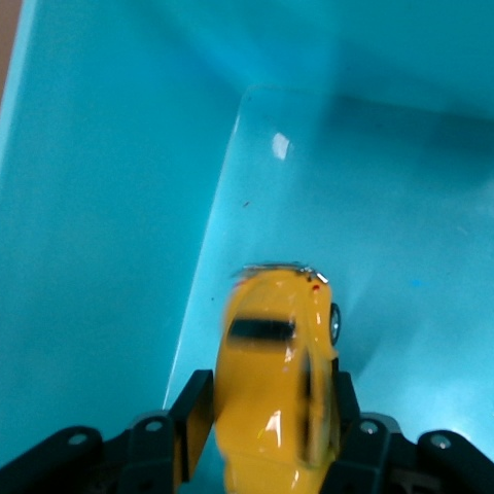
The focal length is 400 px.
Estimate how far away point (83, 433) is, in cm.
11.0
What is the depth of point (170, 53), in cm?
14.6
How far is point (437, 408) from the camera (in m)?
0.165
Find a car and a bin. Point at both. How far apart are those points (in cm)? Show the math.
Car: pixel (272, 396), depth ≈ 13.2 cm
Bin: pixel (92, 257), depth ≈ 13.9 cm
Difference in the image plane ≈ 7.8 cm
Depth difference = 13.9 - 13.2 = 0.7 cm
Total distance = sqrt(difference in the image plane^2 + depth difference^2) = sqrt(7.8^2 + 0.7^2) = 7.8 cm
